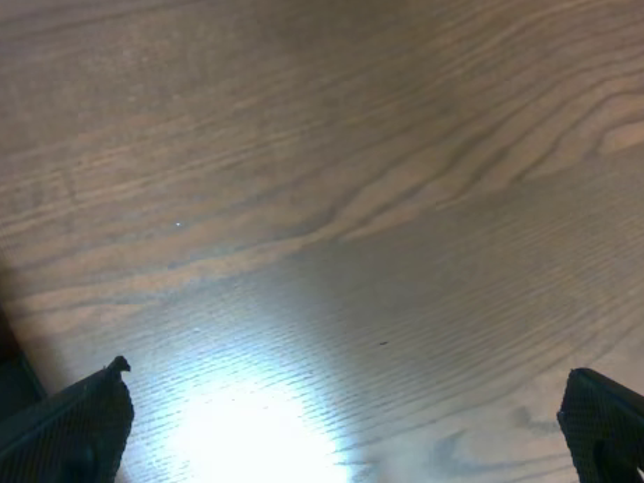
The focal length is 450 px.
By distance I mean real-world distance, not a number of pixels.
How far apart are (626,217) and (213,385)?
36.1 centimetres

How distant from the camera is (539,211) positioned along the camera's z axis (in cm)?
35.8

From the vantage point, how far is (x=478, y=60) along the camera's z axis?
0.34m

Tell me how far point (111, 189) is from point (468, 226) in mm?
267

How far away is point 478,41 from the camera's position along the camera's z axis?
0.34 metres

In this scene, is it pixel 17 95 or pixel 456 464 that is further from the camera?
pixel 456 464

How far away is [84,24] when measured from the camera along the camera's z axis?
1.029ft

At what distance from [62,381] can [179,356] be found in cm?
8.4

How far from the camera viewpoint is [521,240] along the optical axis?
35.8 centimetres

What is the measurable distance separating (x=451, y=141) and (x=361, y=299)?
14.1 centimetres

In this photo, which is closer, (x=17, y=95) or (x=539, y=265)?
(x=17, y=95)

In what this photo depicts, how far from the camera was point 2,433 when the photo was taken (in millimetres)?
67

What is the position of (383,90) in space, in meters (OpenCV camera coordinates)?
(0.046, -0.113, 0.337)

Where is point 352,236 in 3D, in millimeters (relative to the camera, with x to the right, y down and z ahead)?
(24, -4, 345)

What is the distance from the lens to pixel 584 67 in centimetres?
35.1

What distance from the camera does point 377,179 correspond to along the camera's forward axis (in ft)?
1.12

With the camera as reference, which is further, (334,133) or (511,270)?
(511,270)

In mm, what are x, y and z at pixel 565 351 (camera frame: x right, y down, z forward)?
(205, 92, 371)

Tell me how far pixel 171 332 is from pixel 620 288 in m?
0.37

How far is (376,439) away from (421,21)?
0.33 metres

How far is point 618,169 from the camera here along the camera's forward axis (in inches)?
14.22
